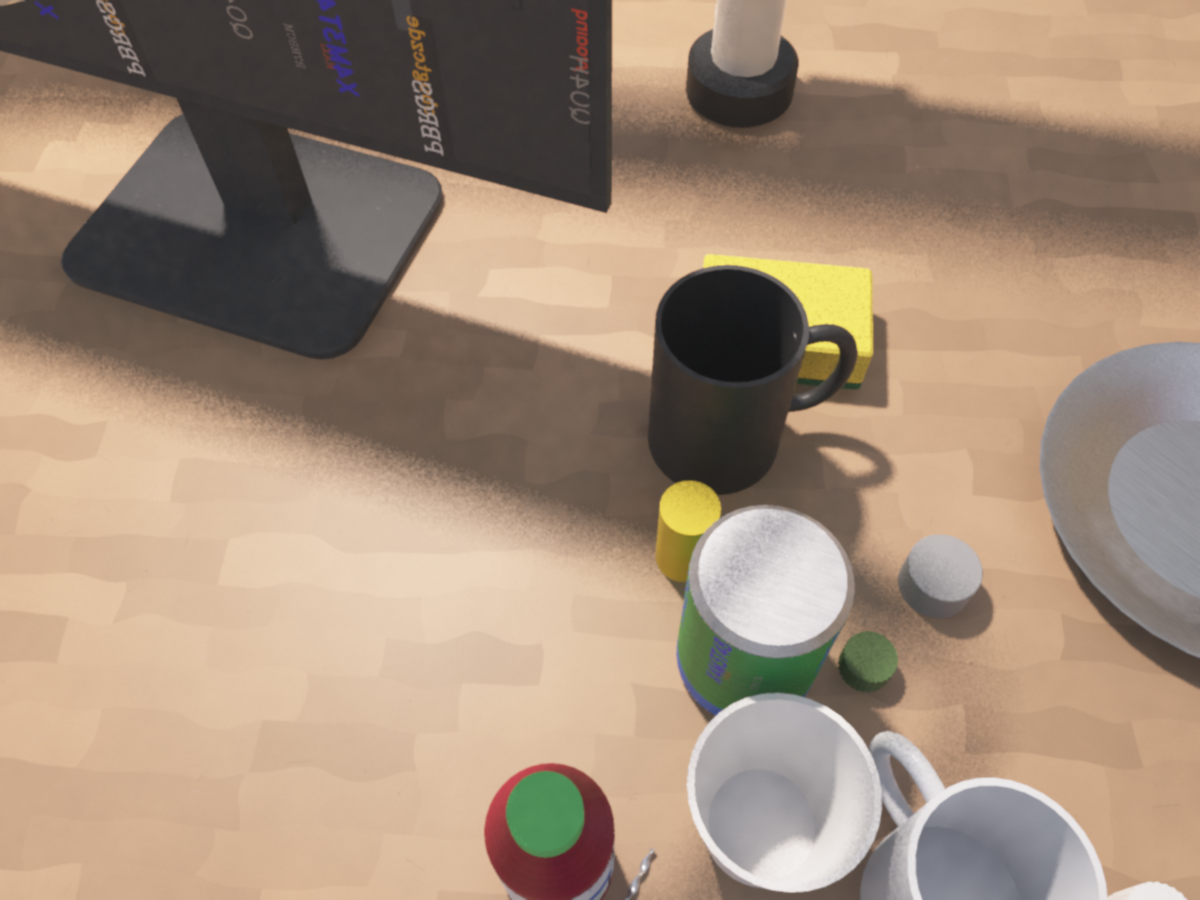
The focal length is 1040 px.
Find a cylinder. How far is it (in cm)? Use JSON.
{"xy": [940, 576], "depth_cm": 55.5}
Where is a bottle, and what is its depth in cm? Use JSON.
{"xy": [551, 835], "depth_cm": 39.7}
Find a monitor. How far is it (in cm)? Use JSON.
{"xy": [335, 83], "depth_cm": 56.1}
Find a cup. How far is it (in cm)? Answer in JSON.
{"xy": [784, 793], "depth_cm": 51.8}
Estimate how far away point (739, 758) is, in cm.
50.9
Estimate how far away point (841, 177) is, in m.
0.738
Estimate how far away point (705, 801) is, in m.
0.495
